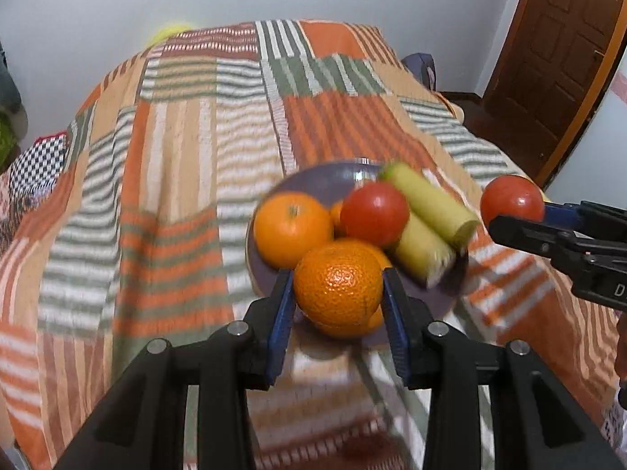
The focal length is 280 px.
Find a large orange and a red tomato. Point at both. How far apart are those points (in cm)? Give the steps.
Large orange: at (292, 224), depth: about 20.1 cm
Red tomato: at (375, 212), depth: about 18.9 cm
Offset across the image: about 5.9 cm
Depth offset = 20.1 - 18.9 = 1.2 cm
Straight-line distance = sqrt(offset across the image^2 + depth offset^2) = sqrt(5.9^2 + 1.2^2) = 6.0 cm
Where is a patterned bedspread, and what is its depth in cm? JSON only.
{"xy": [113, 230], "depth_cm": 21.3}
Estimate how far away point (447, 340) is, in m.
0.070
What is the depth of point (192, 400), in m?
0.139
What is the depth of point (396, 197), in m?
0.196
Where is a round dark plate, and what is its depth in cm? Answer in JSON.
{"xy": [330, 181], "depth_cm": 28.2}
